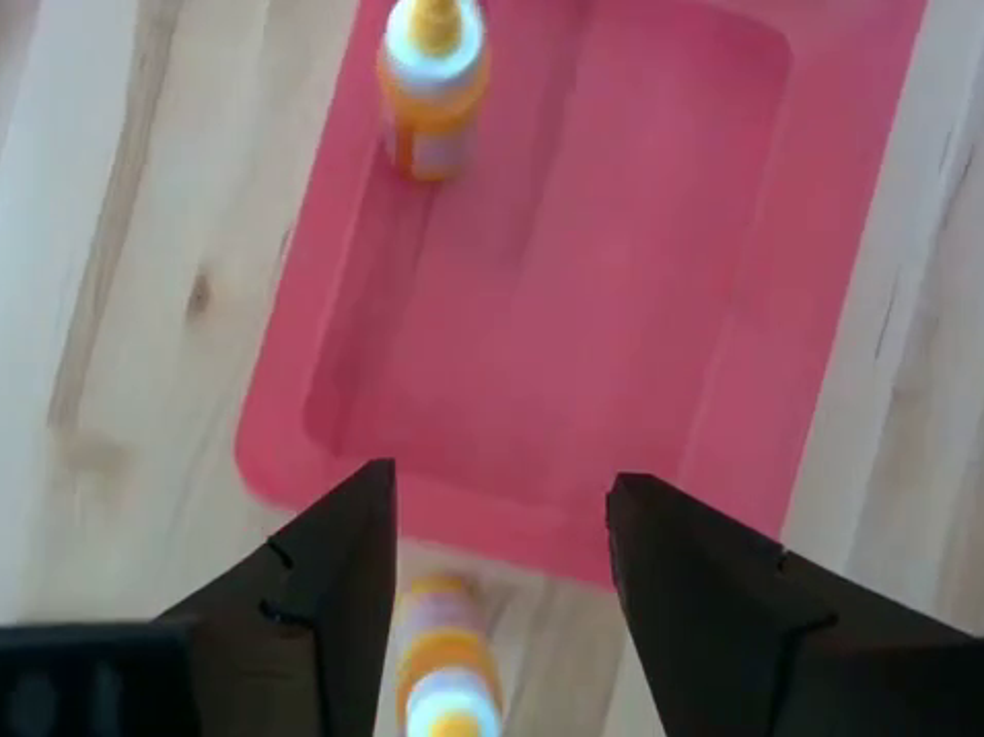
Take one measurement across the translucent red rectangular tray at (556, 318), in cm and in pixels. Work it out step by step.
Physical span ≈ 23.8 cm
Edges: (313, 173), (837, 317)
Span in pixels = √((837 - 313)² + (317 - 173)²) = 543 px
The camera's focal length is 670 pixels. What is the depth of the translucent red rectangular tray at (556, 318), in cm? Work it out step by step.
Distance = focal length × physical span / span in pixels = 670 × 23.8 / 543 = 29.4 cm
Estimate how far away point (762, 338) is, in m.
0.294
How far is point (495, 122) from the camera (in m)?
0.283
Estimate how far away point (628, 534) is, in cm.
9.5
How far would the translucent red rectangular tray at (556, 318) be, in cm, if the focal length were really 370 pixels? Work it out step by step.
Distance = focal length × physical span / span in pixels = 370 × 23.8 / 543 = 16.2 cm
